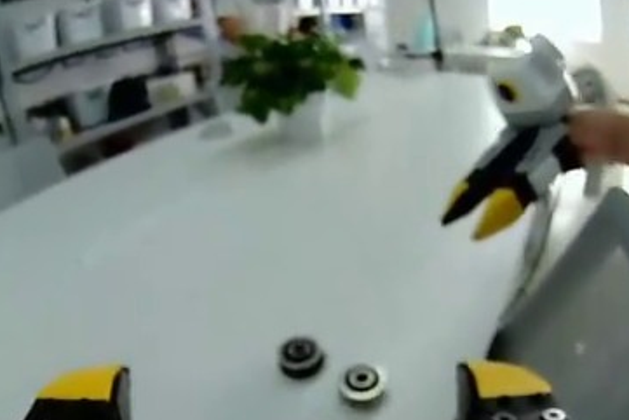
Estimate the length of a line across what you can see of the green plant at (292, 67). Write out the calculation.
True size ≈ 29.4 cm
Opposite edges: (231, 85), (342, 54)
Size in pixels = √((342 − 231)² + (85 − 54)²) = 115 px
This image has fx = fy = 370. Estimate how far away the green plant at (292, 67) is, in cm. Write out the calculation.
Depth = focal length × true size ÷ size in pixels = 370 × 29.4 ÷ 115 = 94.6 cm
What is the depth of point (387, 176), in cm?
69.9
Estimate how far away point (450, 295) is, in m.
0.38
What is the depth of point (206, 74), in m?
3.04
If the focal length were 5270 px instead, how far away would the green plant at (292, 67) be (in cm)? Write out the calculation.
Depth = focal length × true size ÷ size in pixels = 5270 × 29.4 ÷ 115 = 1347.3 cm
